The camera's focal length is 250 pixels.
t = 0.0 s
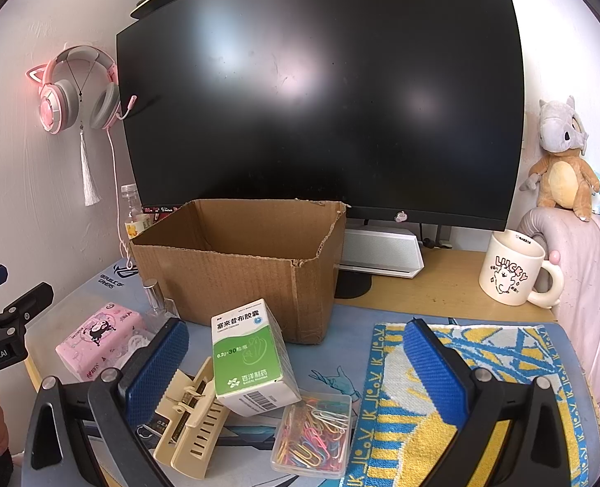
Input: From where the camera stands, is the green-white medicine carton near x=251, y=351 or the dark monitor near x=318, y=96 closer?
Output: Comparing the green-white medicine carton near x=251, y=351 and the dark monitor near x=318, y=96, the smaller distance from the camera belongs to the green-white medicine carton.
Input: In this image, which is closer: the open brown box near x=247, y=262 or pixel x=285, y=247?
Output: Between the open brown box near x=247, y=262 and pixel x=285, y=247, the lens is nearest to the open brown box near x=247, y=262.
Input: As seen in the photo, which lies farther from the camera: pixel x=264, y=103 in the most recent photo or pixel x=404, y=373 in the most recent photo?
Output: From the camera's viewpoint, the farther of pixel x=264, y=103 in the most recent photo and pixel x=404, y=373 in the most recent photo is pixel x=264, y=103 in the most recent photo.
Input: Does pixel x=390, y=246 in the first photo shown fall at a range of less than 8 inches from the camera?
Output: No.
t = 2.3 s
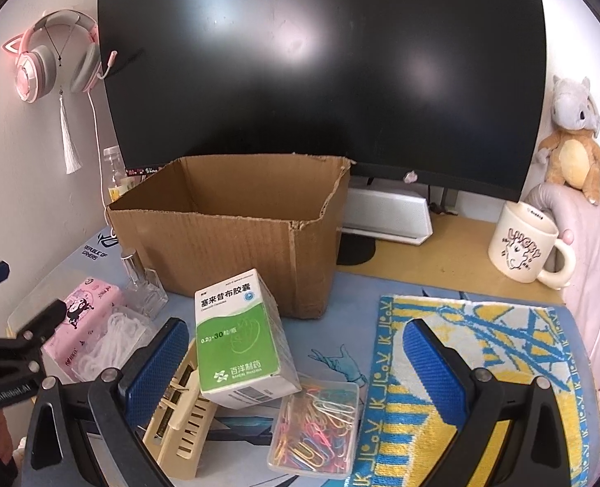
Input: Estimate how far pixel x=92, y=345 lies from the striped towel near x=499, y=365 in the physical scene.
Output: Going straight from the striped towel near x=499, y=365 to pixel x=92, y=345 covers 14.6 inches.
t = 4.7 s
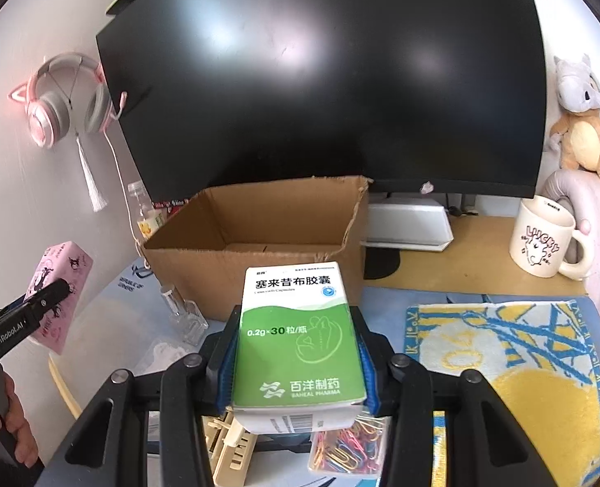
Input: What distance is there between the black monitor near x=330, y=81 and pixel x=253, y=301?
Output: The black monitor near x=330, y=81 and pixel x=253, y=301 are 9.4 inches apart.
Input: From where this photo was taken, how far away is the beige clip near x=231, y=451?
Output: The beige clip near x=231, y=451 lies at roughly 4.8 inches from the camera.
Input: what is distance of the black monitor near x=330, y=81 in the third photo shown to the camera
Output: The black monitor near x=330, y=81 in the third photo shown lies at roughly 9.1 inches from the camera.
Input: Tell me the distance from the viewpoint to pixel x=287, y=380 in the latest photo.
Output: The camera sees pixel x=287, y=380 in the latest photo at a depth of 3.0 inches.
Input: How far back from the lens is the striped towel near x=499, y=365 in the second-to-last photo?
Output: Along the camera's viewing axis, the striped towel near x=499, y=365 in the second-to-last photo is 6.2 inches out.
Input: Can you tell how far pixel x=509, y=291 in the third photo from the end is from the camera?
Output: Measured from the camera, pixel x=509, y=291 in the third photo from the end is 10.3 inches away.
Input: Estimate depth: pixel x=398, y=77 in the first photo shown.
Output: As far as I can tell, pixel x=398, y=77 in the first photo shown is 9.0 inches from the camera.
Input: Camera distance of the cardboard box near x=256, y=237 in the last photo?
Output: The cardboard box near x=256, y=237 in the last photo is at a depth of 15.0 inches.
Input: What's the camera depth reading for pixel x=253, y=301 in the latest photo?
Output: The camera is separated from pixel x=253, y=301 in the latest photo by 4.2 inches.
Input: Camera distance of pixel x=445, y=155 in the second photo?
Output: The range from the camera to pixel x=445, y=155 in the second photo is 9.7 inches.
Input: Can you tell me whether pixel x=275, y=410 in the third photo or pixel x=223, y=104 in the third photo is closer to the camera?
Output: From the camera's viewpoint, the closer of pixel x=275, y=410 in the third photo and pixel x=223, y=104 in the third photo is pixel x=275, y=410 in the third photo.
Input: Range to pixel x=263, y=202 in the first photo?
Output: Measured from the camera, pixel x=263, y=202 in the first photo is 13.5 inches away.
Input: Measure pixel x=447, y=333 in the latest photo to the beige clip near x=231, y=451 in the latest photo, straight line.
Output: From pixel x=447, y=333 in the latest photo to the beige clip near x=231, y=451 in the latest photo it is 8.5 inches.
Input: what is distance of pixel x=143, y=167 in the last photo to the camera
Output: Along the camera's viewing axis, pixel x=143, y=167 in the last photo is 14.2 inches out.
